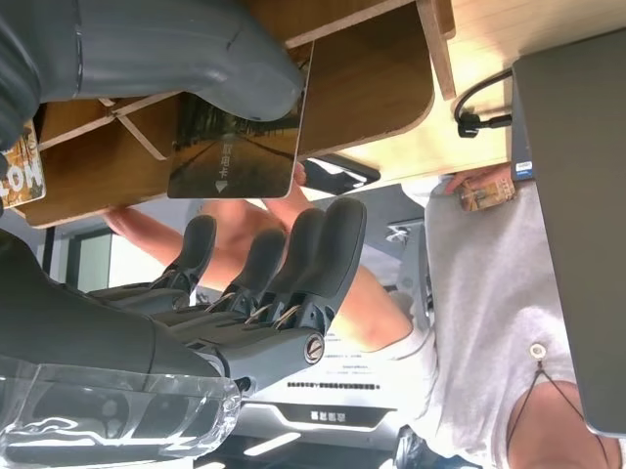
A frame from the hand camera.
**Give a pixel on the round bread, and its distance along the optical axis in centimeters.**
No round bread visible

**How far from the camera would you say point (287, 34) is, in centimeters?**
11.5

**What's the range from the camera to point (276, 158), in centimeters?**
13.6

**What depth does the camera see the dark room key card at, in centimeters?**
14.2

